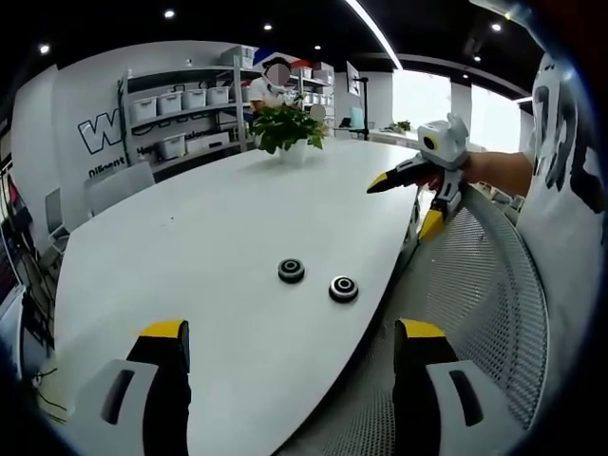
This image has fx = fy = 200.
I'm about to grab the small metal wheel at (290, 268). How wide is it, in cm? Number only.
4.1
Of the two, the small metal wheel at (290, 268) and the potted plant at (283, 127), which one is farther back?
potted plant
How far apart, point to point, are the small metal wheel at (290, 268) and the potted plant at (283, 127), in cm? Number only.
73.6
